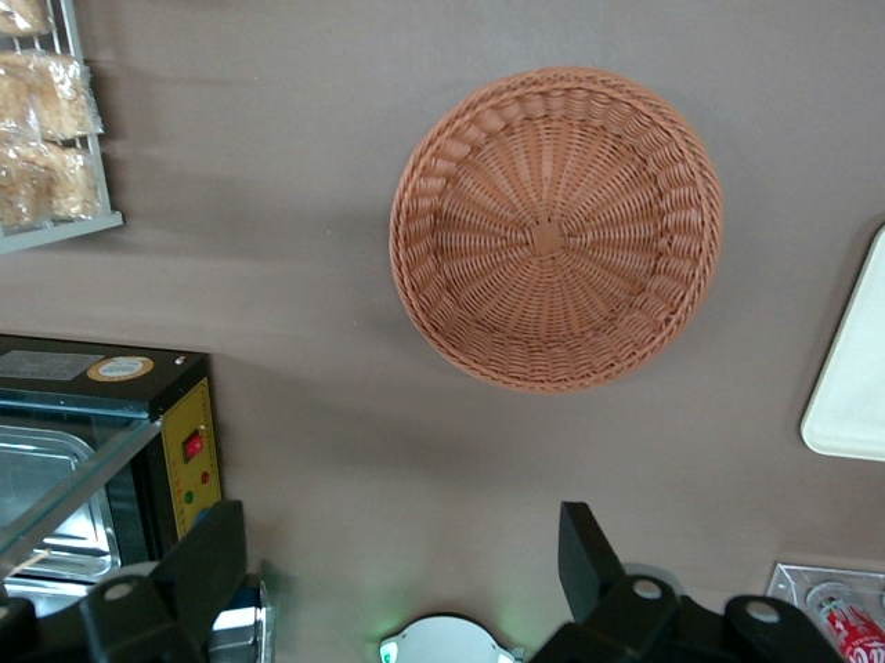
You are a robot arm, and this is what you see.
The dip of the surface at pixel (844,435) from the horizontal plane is 1 deg.
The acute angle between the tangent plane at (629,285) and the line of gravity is 88 deg.
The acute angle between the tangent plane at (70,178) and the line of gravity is 80 deg.
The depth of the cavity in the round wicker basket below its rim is 0.04 meters.
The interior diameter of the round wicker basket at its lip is 0.28 meters.
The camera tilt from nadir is 22 deg.
